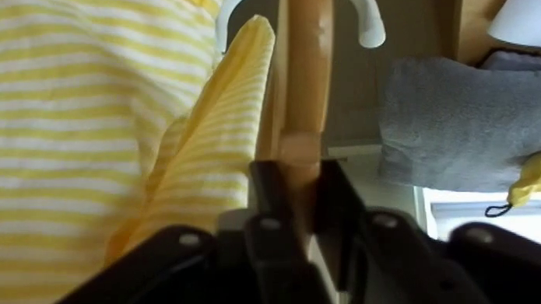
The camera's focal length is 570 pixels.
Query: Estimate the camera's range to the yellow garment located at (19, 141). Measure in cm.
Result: 17.8 centimeters.
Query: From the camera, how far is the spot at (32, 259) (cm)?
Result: 16.5 centimeters.
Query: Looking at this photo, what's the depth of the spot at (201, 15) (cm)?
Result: 23.5 centimeters.
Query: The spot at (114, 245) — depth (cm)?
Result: 17.9 centimeters.
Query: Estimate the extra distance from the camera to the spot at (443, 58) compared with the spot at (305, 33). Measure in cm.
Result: 67.1 centimeters.
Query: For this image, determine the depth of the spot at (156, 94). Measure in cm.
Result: 20.7 centimeters.
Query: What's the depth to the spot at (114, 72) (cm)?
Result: 19.8 centimeters.
